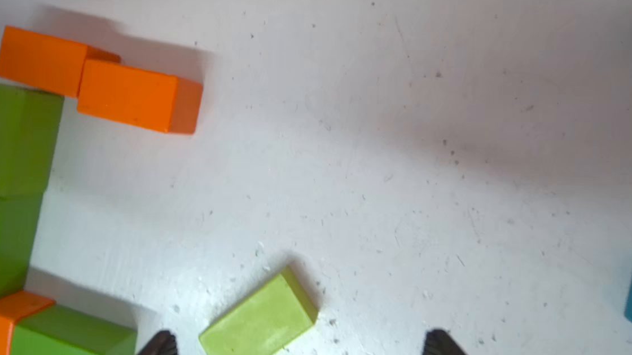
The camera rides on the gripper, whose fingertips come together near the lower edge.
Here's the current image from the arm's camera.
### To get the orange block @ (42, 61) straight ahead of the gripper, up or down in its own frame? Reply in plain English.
It's up in the gripper's frame.

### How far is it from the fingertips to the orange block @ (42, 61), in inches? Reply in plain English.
Around 8.5 inches to the orange block @ (42, 61).

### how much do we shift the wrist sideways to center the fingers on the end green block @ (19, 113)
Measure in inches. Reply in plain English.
My estimate is 6.7 inches to the left.

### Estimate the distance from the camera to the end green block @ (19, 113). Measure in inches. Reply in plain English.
About 8.7 inches from the camera.

